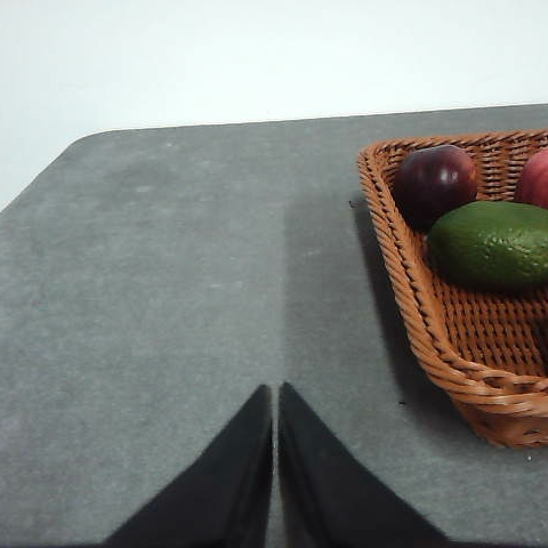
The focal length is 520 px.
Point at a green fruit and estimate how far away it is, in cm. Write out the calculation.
Position in the image: (497, 246)
Edge pixels: (502, 201), (502, 290)
Size in the image = 290 - 201 = 89 px
Physical size: about 5.5 cm
Distance = focal length * physical size / size in the image = 520 * 5.5 / 89 = 32.1 cm
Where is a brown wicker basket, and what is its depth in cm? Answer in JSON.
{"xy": [476, 341], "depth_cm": 29.3}
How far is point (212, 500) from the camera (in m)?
0.076
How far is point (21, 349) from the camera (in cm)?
32.6
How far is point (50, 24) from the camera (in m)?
0.638
